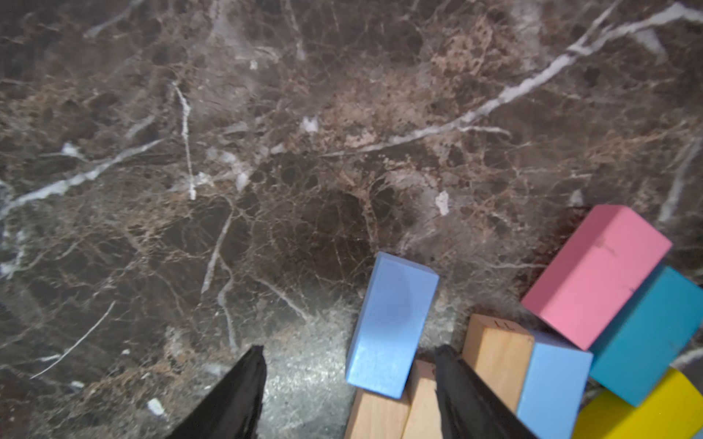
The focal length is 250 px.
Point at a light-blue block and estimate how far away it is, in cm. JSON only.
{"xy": [391, 327], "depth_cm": 11.8}
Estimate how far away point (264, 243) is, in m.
0.13
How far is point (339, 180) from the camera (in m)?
0.13
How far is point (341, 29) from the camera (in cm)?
12.0
